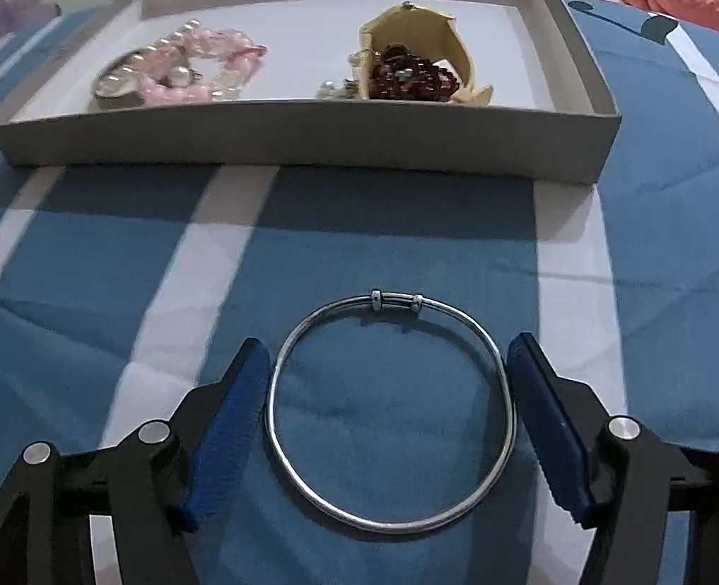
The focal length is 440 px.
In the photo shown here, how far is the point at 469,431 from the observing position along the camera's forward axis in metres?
0.114

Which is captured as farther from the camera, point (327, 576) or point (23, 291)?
point (23, 291)

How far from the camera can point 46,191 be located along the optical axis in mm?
184

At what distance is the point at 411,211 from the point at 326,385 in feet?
0.229

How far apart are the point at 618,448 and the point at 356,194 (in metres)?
0.126

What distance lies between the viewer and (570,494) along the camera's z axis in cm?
6.4

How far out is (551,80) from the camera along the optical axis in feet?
0.618

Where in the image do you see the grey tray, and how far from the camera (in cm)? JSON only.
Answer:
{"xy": [306, 141], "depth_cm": 15.7}

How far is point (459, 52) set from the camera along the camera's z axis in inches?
6.55

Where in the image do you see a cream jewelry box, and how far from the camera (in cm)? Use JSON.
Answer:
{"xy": [418, 64], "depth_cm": 16.7}

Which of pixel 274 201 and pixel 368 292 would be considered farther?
pixel 274 201

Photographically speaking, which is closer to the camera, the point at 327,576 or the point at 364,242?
the point at 327,576

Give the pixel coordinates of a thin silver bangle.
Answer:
[391,414]

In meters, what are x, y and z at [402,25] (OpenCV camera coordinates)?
(0.018, -0.119, 0.169)

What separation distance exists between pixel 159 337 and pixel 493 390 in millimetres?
108

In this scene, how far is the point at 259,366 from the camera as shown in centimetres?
11.5

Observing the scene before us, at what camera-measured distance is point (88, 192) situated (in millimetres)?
179

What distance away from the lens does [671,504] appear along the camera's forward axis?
57 mm

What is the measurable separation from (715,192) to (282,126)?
7.58 inches

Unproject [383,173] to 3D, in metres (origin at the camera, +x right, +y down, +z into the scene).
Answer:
(0.009, -0.046, 0.165)
